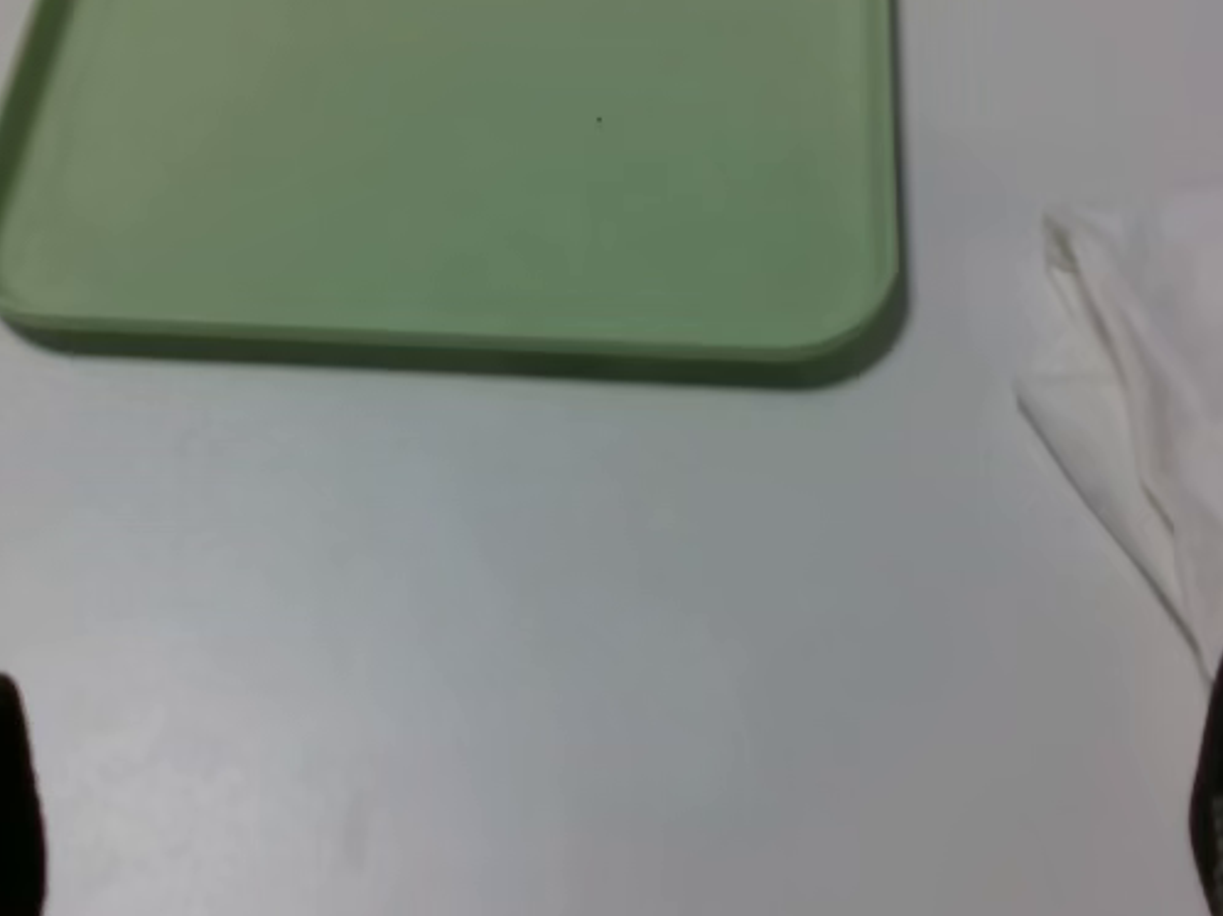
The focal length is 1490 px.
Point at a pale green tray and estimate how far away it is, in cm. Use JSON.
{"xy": [450, 72], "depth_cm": 44.3}
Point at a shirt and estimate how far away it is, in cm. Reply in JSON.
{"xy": [1209, 413], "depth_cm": 35.8}
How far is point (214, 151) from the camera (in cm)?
43.2
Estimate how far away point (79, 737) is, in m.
0.330
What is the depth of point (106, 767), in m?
0.326
